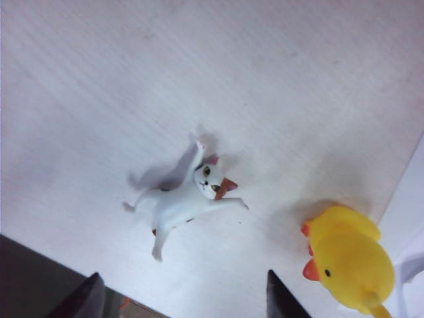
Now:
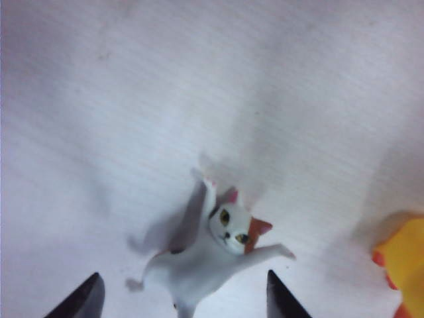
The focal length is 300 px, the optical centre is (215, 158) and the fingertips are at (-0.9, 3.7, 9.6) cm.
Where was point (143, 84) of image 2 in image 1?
[171, 63]
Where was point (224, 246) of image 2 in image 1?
[201, 191]
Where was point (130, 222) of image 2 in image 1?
[134, 162]
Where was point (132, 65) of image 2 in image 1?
[167, 48]
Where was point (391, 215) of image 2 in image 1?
[321, 200]
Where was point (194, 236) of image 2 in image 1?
[180, 181]
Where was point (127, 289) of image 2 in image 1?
[123, 208]
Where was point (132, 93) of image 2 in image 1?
[161, 67]
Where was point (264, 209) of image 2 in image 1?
[234, 174]
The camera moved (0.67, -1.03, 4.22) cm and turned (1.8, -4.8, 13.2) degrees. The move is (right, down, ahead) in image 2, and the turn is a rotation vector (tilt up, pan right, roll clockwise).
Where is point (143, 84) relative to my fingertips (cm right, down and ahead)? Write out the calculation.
In image 1: (171, 63)
Lens distortion: small
Without the rotation = (171, 63) rotated by (-1.8, 4.8, -13.2) degrees = (178, 84)
Shift in x = 178 - 143 = 35 px
Pixels from centre = 178 - 215 = -37 px
Depth = (focal length * move right - pixels from centre * move ahead) / shift = (300 * 0.67 - (-37) * 4.22) / 35 = (201 - (-156.14)) / 35 = 357.14 / 35 = 10.2 cm
Right of the camera = (x - centre x) * depth / focal length = (143 - 215) * 10.2 / 300 = -2.4 cm
Down from the camera = (y - centre y) * depth / focal length = (84 - 158) * 10.2 / 300 = -2.5 cm
From the fingertips = (right, down, depth) - fingertips = (-2.4, -2.5, 10.2) - (-0.9, 3.7, 9.6) = (-1.5, -6.2, 0.6) cm
Between the fingers? no
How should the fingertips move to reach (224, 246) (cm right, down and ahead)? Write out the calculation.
In image 1: (201, 191)
Lens distortion: small
Without the rotation = (201, 191) rotated by (-1.8, 4.8, -13.2) degrees = (235, 200)
Shift in y = 200 - 246 = -46 px
Pixels from centre = 200 - 158 = 42 px
Depth = (focal length * move down - pixels from centre * move ahead) / shift = (300 * (-1.03) - 42 * 4.22) / (-46) = (-309 - 177.24) / (-46) = -486.24 / (-46) = 10.6 cm
Right of the camera = (x - centre x) * depth / focal length = (224 - 215) * 10.6 / 300 = 0.3 cm
Down from the camera = (y - centre y) * depth / focal length = (246 - 158) * 10.6 / 300 = 3.1 cm
From the fingertips = (right, down, depth) - fingertips = (0.3, 3.1, 10.6) - (-0.9, 3.7, 9.6) = (1.2, -0.6, 1.0) cm
Between the fingers? maybe
